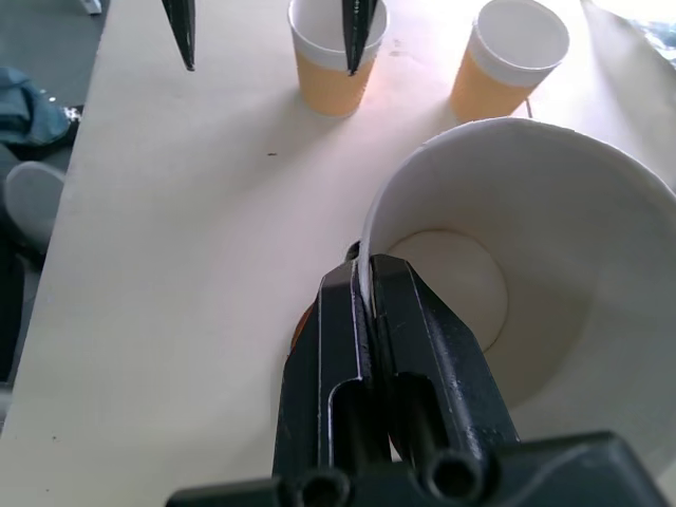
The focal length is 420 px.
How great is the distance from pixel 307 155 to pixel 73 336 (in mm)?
217

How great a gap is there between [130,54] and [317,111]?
170 millimetres

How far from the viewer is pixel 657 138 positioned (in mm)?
382

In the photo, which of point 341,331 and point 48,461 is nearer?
point 341,331

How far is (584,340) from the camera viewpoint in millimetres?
117

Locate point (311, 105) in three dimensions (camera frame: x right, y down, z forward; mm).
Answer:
(-19, -127, 358)

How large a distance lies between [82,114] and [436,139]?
1.122 ft

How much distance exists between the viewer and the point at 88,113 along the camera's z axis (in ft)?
1.09

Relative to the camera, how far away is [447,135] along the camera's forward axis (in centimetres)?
8.9

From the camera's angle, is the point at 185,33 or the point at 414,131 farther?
the point at 414,131

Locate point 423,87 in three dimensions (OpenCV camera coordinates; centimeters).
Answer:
(8.7, -16.0, 40.1)

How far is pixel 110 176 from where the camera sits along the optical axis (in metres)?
0.32

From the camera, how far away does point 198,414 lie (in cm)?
26.6

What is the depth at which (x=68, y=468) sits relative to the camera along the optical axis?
0.808 feet

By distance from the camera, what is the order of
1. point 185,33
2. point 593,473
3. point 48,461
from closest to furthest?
point 593,473, point 185,33, point 48,461

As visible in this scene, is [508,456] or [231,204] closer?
[508,456]

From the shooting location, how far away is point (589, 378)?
0.11m

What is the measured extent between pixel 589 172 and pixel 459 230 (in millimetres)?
54

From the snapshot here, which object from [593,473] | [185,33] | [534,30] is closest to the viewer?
[593,473]

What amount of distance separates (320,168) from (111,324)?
7.67 inches

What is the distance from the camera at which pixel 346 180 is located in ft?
1.14

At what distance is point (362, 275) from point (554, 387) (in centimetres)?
7.4

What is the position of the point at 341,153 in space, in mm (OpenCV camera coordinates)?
(8, -85, 356)
